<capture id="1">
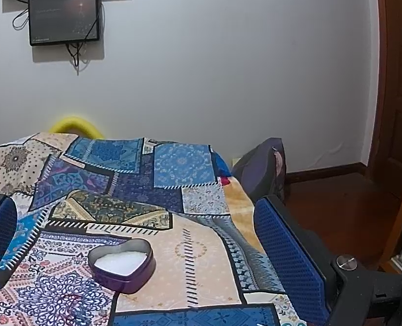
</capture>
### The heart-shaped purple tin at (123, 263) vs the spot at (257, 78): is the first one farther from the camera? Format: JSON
{"result": false}

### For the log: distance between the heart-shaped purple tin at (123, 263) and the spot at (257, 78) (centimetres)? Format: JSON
{"result_cm": 152.3}

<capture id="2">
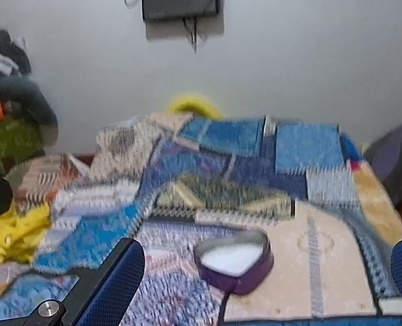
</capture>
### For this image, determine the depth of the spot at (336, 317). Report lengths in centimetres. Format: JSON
{"result_cm": 26.7}

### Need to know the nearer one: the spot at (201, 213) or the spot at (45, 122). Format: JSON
{"result": "spot at (201, 213)"}

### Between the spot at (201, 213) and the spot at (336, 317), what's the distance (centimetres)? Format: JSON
{"result_cm": 28.9}

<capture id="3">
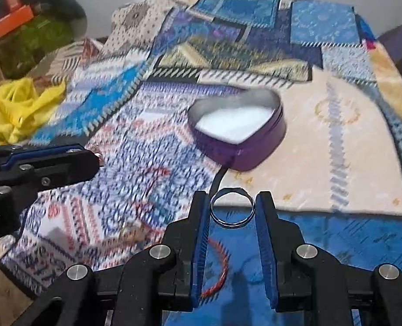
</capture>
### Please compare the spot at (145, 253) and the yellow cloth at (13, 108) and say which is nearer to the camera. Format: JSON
{"result": "spot at (145, 253)"}

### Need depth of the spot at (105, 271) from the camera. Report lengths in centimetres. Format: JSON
{"result_cm": 7.7}

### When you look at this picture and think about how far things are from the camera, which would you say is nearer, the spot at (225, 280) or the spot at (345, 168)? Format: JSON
{"result": "spot at (225, 280)"}

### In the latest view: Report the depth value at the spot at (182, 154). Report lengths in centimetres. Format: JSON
{"result_cm": 27.9}

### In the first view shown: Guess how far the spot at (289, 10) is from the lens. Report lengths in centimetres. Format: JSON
{"result_cm": 162.8}

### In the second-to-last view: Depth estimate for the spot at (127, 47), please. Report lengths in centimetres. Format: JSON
{"result_cm": 160.6}

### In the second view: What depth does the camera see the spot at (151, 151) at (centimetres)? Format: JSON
{"result_cm": 81.5}

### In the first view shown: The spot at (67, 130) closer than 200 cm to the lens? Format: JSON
{"result": true}

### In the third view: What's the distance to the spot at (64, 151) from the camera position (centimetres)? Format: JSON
{"result_cm": 15.2}

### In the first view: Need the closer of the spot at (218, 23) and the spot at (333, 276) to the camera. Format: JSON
{"result": "spot at (333, 276)"}

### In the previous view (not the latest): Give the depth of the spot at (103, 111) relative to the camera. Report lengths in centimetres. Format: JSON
{"result_cm": 178.0}

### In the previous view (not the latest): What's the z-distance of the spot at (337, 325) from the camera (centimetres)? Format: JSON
{"result_cm": 25.7}

